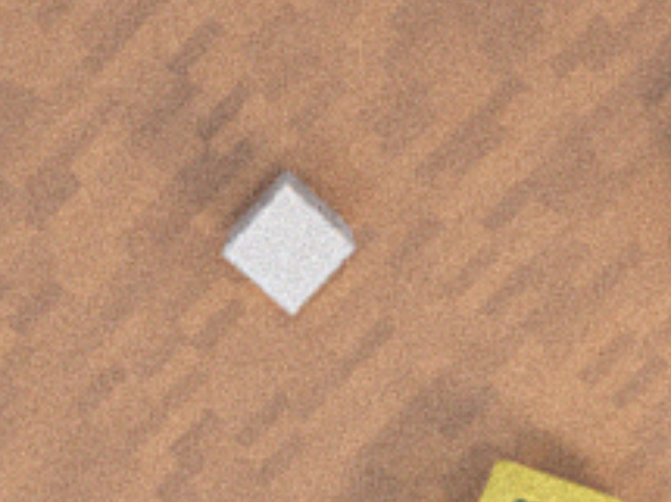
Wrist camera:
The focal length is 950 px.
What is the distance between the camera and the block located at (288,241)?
35.9 centimeters
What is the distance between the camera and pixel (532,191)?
39.5 centimeters
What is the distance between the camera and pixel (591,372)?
41.5 centimeters
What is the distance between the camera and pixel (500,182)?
39.3 centimeters
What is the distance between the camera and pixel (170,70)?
37.7 centimeters
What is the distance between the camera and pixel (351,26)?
37.5 centimeters
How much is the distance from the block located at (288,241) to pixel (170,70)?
8.7 centimeters
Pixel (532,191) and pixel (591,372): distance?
8.3 centimeters
